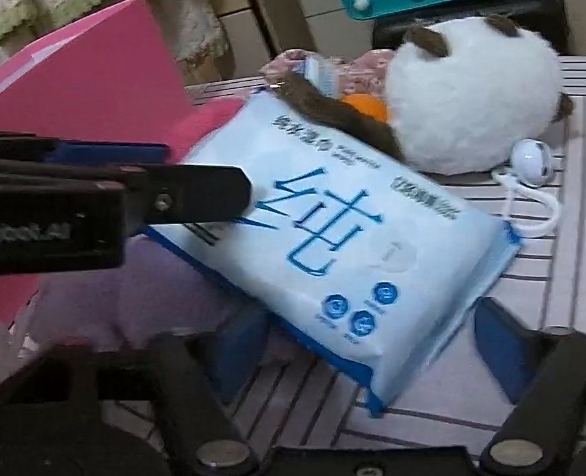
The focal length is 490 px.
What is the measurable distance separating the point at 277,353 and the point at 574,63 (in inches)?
9.72

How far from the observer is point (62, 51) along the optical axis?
28.2cm

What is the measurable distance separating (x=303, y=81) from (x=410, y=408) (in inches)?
5.09

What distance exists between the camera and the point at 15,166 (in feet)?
0.370

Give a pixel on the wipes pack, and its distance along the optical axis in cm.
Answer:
(370, 243), 15.3 cm

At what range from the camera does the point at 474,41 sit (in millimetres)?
183

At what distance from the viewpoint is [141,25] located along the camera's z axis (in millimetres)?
332

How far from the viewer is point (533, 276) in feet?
0.530

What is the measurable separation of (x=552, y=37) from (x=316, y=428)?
31.12 inches

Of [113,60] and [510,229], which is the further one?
[113,60]

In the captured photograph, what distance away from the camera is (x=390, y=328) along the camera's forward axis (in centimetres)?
14.6

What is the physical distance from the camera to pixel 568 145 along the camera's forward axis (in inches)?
8.06

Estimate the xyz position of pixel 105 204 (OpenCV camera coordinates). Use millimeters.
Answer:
(-44, -7, 111)

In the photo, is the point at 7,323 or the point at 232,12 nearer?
the point at 7,323

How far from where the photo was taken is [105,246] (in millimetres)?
112

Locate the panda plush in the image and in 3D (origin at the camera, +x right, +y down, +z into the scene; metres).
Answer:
(476, 96), at (0.073, -0.057, 0.185)

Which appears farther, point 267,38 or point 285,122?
point 267,38

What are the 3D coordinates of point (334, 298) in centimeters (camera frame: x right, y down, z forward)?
(1.2, 1.8, 14.7)
